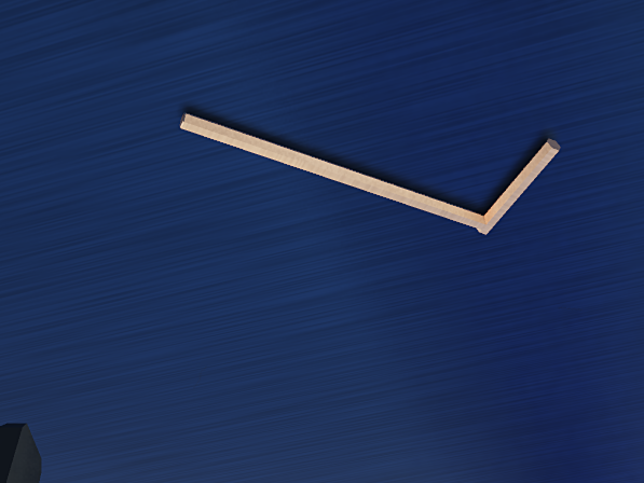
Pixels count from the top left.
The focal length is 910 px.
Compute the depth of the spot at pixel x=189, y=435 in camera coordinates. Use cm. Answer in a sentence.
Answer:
It's 24.0cm away.
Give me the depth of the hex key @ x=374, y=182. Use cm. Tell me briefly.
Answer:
About 17.5cm.
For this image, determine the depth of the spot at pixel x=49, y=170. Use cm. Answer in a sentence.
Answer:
That's 17.2cm.
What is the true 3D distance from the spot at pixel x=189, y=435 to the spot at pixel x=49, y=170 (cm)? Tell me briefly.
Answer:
Roughly 9.5cm in a straight line.
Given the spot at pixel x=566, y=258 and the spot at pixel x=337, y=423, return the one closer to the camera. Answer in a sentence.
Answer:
That's the spot at pixel x=566, y=258.
